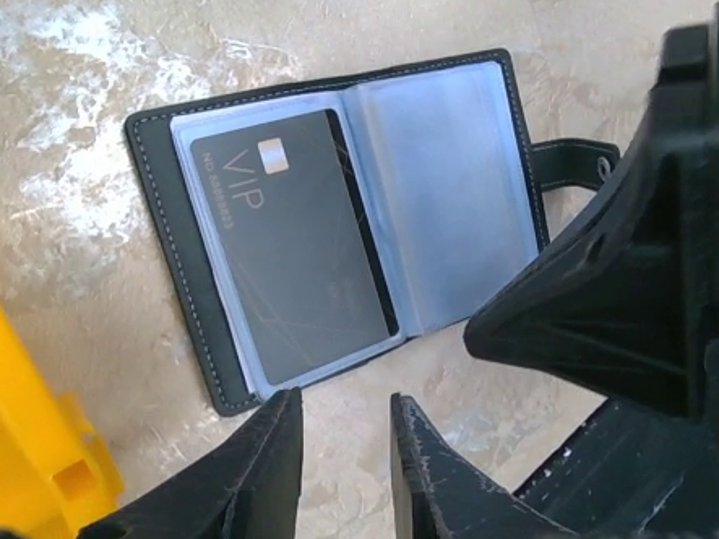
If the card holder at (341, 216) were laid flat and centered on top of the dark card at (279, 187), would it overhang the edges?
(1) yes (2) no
(1) yes
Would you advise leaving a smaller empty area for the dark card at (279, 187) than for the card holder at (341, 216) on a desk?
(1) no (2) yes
(2) yes
